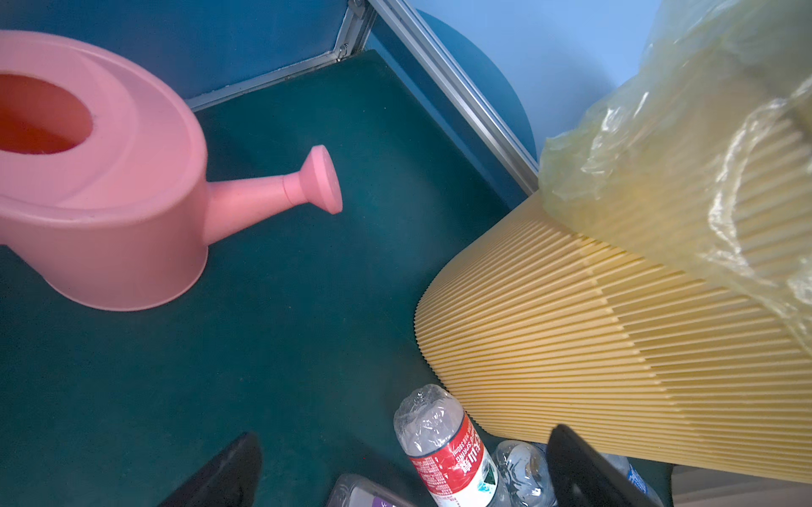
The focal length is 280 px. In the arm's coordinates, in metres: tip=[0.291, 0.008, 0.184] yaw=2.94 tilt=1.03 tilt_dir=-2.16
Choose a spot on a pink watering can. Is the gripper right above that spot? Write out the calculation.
Pink watering can: at (114, 215)
Spot straight below the gripper: (280, 435)
Error right in the picture ≈ -0.106 m
Error up in the picture ≈ 0.080 m
Picture right, in the arm's axes = (cos(yaw), sin(yaw)) = (cos(2.94), sin(2.94)) = (-0.980, 0.200)
Picture up, in the arm's axes = (-sin(yaw), cos(yaw)) = (-0.200, -0.980)
Move = error right × picture right + error up × picture up = -0.106 × (-0.980, 0.200) + 0.080 × (-0.200, -0.980) = (0.088, -0.100) m
Goal = tip + move = (0.291, 0.008) + (0.088, -0.100) = (0.379, -0.092) m
Distance to move = √(0.088² + (-0.100)²) = 0.133 m
Lined up (within 0.02 m)? 0.133 ≥ 0.02, so no
